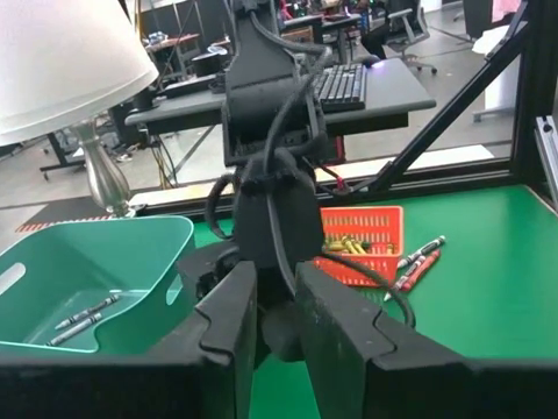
Along the line the hand is pointing, how far ahead of the fingertips does the orange basket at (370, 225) lie?
A: 17.7 centimetres
B: 38.8 centimetres
C: 8.1 centimetres
Answer:
B: 38.8 centimetres
Side offset from my fingertips to the orange basket?
A: left 16.5 centimetres
B: right 16.5 centimetres
Answer:
B: right 16.5 centimetres
